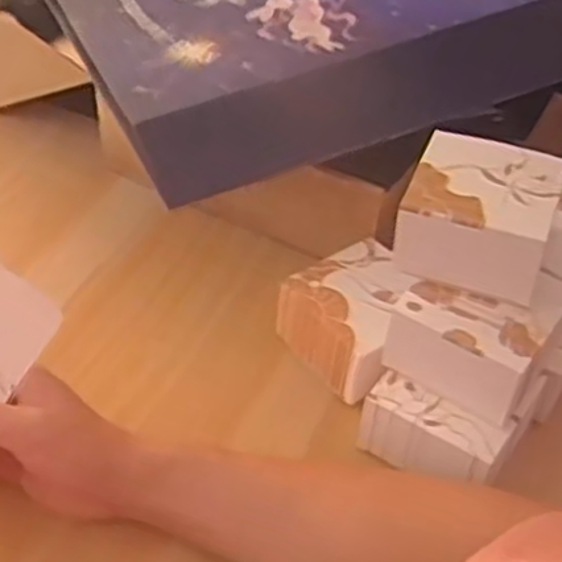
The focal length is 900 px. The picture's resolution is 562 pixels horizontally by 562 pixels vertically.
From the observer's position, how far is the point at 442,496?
1.585 ft

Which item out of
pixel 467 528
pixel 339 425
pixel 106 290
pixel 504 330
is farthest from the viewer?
pixel 106 290

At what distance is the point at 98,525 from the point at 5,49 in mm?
409

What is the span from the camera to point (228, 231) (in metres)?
0.727

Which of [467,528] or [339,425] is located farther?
[339,425]

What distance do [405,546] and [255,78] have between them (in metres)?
0.334

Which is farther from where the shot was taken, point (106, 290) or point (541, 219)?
point (106, 290)

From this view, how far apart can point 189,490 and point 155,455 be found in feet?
0.089

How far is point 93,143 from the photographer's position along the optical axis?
78.4 centimetres

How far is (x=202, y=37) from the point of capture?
27.13 inches

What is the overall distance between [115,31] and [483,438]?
423 millimetres

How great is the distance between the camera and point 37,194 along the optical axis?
743 mm

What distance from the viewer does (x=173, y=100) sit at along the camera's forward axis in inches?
24.49

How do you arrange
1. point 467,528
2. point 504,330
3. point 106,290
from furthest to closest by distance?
point 106,290
point 504,330
point 467,528

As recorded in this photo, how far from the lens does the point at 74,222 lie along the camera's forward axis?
0.719 meters

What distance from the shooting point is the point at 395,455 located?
559mm

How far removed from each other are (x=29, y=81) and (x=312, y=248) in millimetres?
284

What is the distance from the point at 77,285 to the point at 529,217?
33.6 centimetres

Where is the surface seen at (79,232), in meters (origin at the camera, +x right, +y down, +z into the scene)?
(-0.158, -0.038, 0.711)

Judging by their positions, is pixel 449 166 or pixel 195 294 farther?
pixel 195 294

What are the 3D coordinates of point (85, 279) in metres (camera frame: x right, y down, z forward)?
(-0.147, -0.001, 0.676)

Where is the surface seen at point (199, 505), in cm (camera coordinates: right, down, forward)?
(-4.5, 12.5, 49.4)

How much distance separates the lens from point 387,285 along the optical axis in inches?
24.04
